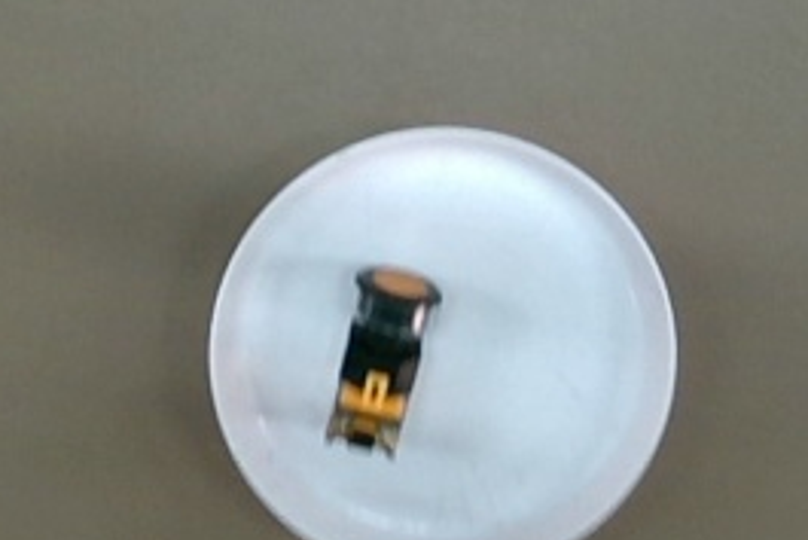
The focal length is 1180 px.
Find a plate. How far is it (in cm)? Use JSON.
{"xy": [541, 407], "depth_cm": 48.4}
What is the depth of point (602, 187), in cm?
47.5
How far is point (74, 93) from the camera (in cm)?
48.1
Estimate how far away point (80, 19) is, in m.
0.476
